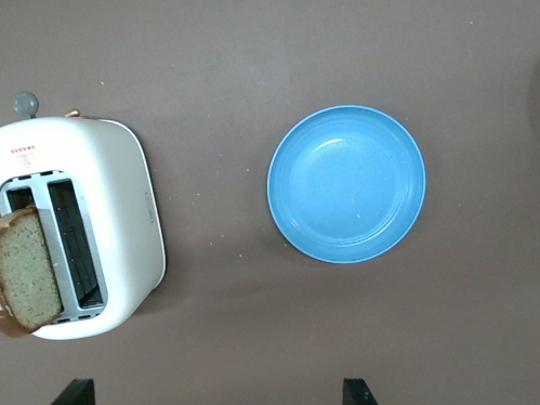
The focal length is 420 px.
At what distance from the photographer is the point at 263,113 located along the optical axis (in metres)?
0.542

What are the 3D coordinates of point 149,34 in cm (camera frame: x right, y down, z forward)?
(-15.0, -20.9, 52.4)

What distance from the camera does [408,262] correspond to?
57.5cm

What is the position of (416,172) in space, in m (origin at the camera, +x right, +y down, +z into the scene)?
(0.183, -0.037, 0.539)

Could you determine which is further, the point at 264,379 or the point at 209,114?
the point at 264,379

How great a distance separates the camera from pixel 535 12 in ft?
1.764

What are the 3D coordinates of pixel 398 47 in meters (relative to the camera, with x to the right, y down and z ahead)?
(0.158, -0.191, 0.537)

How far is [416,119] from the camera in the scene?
21.65 inches

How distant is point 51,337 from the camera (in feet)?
1.335

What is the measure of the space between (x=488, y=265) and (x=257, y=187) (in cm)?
33.2

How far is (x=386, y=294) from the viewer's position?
0.579 meters

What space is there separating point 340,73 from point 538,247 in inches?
13.95

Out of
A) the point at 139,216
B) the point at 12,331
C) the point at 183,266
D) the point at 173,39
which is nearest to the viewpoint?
the point at 12,331

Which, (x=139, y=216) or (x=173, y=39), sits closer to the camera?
(x=139, y=216)

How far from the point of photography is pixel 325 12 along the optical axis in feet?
1.736

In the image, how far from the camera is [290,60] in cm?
53.5

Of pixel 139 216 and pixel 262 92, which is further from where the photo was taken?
pixel 262 92

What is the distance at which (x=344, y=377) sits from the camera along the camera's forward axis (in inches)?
23.39

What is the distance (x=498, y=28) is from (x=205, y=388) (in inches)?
24.08

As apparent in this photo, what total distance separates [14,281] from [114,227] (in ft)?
0.322

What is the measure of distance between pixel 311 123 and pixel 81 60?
299mm

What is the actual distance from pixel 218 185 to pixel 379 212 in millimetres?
214

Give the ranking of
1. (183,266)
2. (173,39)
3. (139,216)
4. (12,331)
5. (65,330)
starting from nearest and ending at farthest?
1. (12,331)
2. (65,330)
3. (139,216)
4. (173,39)
5. (183,266)
